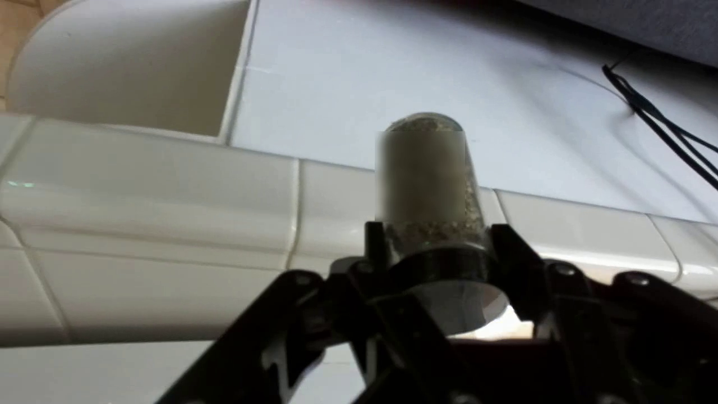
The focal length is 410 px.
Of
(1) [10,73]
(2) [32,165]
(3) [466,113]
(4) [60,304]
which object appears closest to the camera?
(2) [32,165]

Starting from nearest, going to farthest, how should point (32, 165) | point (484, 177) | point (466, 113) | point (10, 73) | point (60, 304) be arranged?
point (32, 165) → point (60, 304) → point (484, 177) → point (466, 113) → point (10, 73)

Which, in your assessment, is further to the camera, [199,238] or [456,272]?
[199,238]

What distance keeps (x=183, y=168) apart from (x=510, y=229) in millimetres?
192

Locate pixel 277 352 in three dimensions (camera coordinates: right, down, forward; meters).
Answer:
(-0.019, 0.034, 0.093)

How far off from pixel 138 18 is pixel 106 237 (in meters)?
0.337

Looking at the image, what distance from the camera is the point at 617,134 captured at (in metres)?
0.481

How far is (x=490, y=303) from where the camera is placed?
0.144 m

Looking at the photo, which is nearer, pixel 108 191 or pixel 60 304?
pixel 108 191

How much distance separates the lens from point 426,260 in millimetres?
140

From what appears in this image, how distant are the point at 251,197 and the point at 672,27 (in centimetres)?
49.7

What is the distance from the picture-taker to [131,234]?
0.238 metres

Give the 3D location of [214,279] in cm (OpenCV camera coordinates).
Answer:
(-10.2, 5.3, 28.6)

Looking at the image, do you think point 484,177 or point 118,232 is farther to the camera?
point 484,177

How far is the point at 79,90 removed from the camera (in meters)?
0.527

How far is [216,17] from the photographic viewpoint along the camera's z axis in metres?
0.471

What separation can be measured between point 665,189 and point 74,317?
0.563 meters

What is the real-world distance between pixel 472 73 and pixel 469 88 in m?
0.032

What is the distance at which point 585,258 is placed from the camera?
1.031 ft

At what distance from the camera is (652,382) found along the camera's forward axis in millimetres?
111

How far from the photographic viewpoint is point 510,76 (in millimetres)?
490

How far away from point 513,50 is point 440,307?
1.601 feet

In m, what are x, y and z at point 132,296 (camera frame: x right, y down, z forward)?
(-0.163, 0.066, 0.293)
